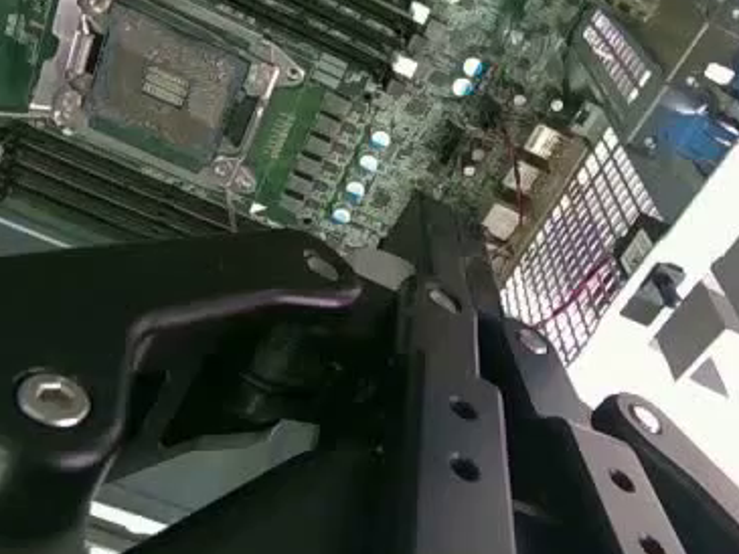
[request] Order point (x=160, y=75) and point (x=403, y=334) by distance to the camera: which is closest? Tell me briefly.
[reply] Going with point (x=403, y=334).
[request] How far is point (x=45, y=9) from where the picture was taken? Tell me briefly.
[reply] Depth: 33.1 centimeters.
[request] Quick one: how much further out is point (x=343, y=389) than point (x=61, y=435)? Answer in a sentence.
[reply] My estimate is 4.5 centimeters.
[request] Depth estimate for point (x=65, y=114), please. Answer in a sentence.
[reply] Its depth is about 34.9 centimeters.
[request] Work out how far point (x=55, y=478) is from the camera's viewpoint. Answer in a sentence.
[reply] The camera is 6.6 centimeters from point (x=55, y=478).
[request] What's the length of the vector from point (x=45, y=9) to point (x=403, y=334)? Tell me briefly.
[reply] Looks like 28.9 centimeters.
